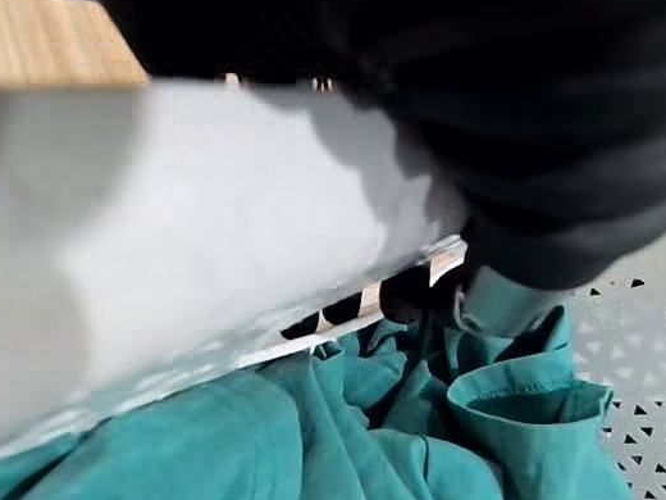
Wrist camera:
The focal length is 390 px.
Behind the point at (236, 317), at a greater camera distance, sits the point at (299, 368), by 3 inches.
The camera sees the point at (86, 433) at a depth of 4 inches.
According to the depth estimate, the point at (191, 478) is 4 inches from the camera.
